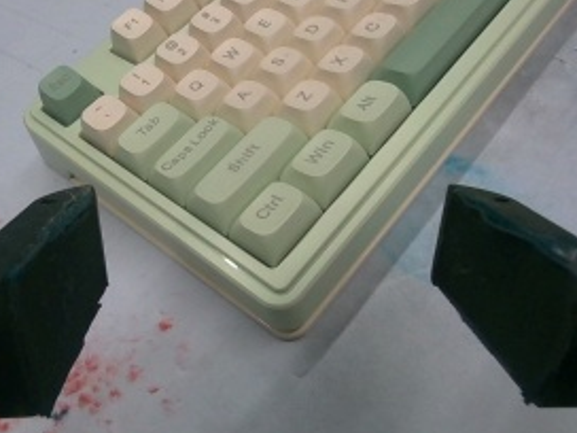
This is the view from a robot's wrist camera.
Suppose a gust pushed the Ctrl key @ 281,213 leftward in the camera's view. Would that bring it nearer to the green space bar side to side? no
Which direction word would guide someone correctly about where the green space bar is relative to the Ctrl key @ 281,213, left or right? right
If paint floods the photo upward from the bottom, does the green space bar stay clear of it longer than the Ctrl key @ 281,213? yes
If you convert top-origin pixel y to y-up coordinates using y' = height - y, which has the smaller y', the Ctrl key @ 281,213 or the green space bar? the Ctrl key
